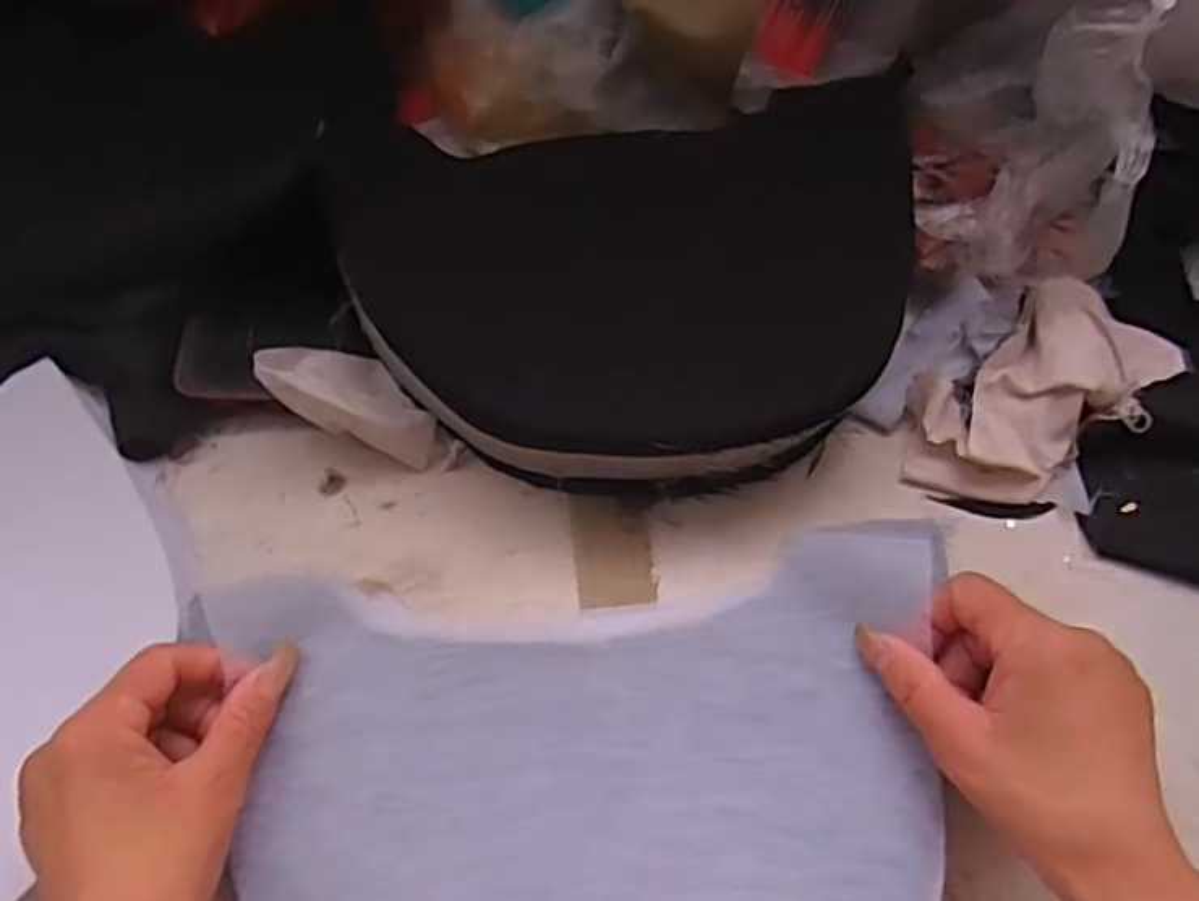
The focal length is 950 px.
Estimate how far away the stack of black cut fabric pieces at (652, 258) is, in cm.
46.6
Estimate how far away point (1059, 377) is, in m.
0.445
